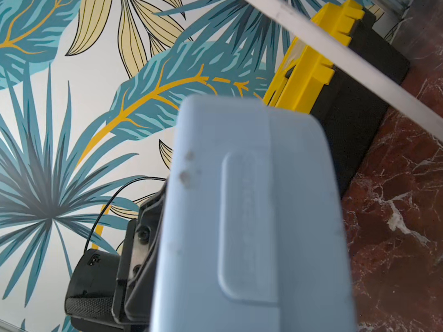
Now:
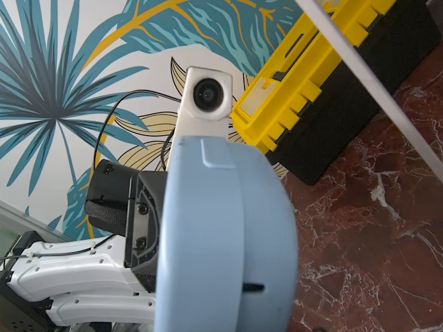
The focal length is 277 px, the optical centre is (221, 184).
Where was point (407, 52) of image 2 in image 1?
hidden
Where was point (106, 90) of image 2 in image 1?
[99, 181]
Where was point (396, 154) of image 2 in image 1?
[403, 175]
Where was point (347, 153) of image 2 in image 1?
[351, 192]
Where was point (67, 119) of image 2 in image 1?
[63, 216]
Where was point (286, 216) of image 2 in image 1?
moved
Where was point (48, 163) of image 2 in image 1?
[44, 266]
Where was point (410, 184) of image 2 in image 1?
[428, 200]
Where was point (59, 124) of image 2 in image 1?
[55, 223]
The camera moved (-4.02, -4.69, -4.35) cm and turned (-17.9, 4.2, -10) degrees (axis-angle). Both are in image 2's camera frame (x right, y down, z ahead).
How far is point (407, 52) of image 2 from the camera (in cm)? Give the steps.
Same point in image 1: hidden, so can't triangulate
Depth ≈ 46.5 cm
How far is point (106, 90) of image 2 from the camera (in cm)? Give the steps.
Same point in image 1: (99, 181)
Lens distortion: small, but non-square pixels can throw off triangulation
Depth ≈ 57.2 cm
